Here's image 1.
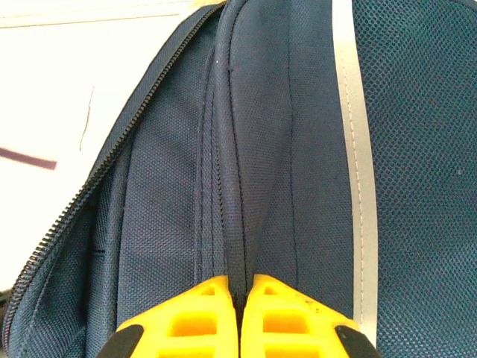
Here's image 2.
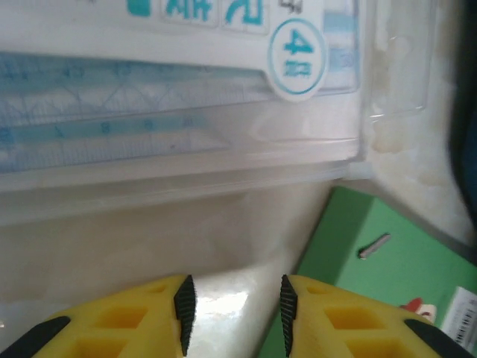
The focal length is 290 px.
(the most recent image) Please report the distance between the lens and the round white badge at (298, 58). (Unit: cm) 8.8 centimetres
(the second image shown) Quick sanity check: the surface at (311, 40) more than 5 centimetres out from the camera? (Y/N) Y
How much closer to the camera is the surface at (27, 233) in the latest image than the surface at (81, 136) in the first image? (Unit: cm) 36.6 centimetres
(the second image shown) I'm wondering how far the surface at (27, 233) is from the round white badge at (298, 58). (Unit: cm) 8.7 centimetres
